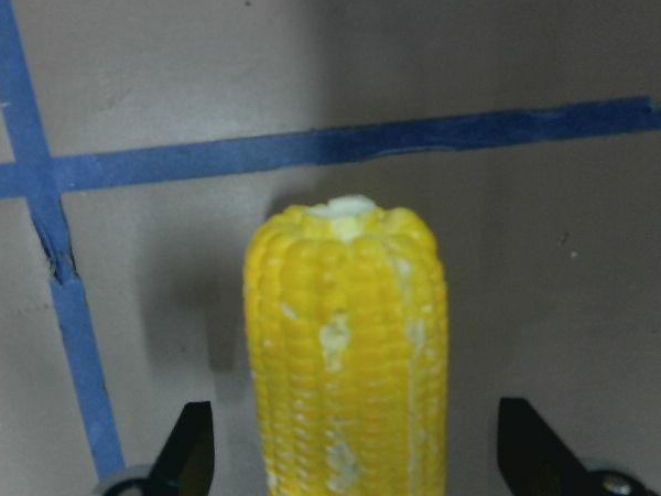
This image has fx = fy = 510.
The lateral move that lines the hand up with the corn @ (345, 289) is 0.5 cm to the left.
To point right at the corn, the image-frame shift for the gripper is up.
